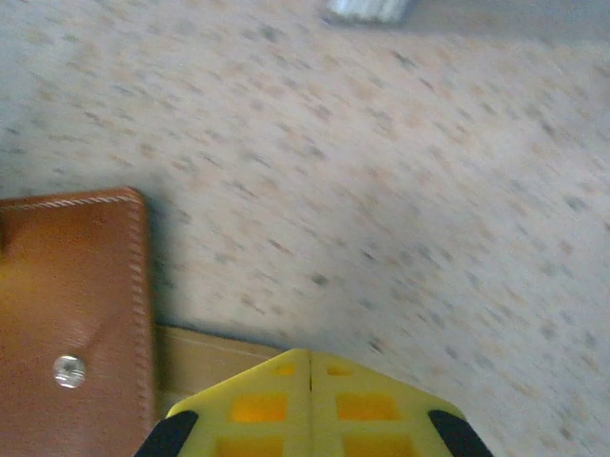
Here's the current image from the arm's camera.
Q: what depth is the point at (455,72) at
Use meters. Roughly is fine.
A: 0.10 meters.
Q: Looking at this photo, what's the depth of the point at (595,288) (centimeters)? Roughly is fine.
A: 10 centimeters.
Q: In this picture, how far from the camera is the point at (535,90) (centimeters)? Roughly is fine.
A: 10 centimeters.
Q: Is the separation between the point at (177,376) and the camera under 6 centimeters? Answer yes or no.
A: No.
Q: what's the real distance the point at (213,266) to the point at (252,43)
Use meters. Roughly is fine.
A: 0.07 meters.
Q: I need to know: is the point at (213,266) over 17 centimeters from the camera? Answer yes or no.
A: No.
